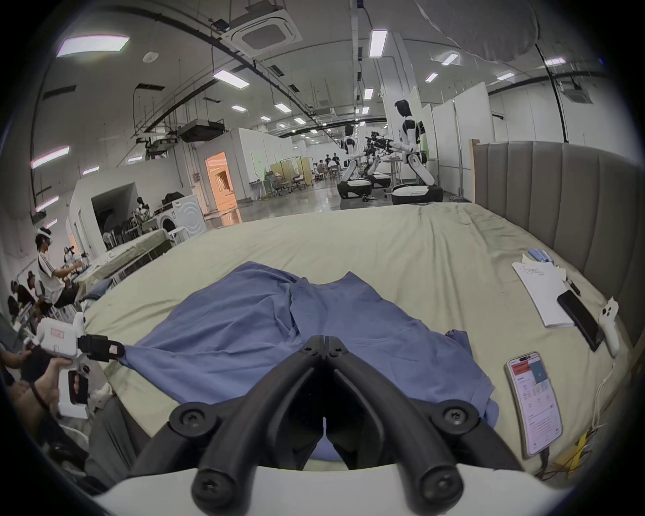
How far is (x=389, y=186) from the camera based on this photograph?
463.5 cm

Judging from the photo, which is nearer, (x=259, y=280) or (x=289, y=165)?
(x=259, y=280)

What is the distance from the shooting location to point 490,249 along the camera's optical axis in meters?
0.41

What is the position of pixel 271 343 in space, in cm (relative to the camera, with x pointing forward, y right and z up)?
(28.0, -8.0, -13.5)

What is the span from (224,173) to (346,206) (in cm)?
639.7

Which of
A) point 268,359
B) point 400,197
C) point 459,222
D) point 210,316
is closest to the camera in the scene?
point 268,359

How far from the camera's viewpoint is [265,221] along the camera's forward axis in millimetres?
1133

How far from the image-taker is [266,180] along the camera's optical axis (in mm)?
7254

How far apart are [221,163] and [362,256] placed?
846.8 cm

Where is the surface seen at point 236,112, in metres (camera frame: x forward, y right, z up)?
(6.440, -3.894, 6.590)

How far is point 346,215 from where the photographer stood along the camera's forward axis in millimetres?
939

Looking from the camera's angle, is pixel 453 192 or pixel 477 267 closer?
pixel 477 267

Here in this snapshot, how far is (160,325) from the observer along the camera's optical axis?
33.9 centimetres

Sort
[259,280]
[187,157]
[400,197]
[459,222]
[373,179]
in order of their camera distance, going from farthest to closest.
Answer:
[187,157] > [373,179] > [400,197] > [459,222] > [259,280]

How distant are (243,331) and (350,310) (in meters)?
0.20

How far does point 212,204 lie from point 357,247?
8504 mm

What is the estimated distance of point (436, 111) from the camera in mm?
2575

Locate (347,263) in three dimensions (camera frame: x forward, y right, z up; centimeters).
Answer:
(49.0, 6.6, -1.4)

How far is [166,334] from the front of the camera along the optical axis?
12.26 inches

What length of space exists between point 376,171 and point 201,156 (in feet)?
23.45

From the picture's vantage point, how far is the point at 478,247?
0.43 metres

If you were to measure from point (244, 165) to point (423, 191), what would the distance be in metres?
6.73
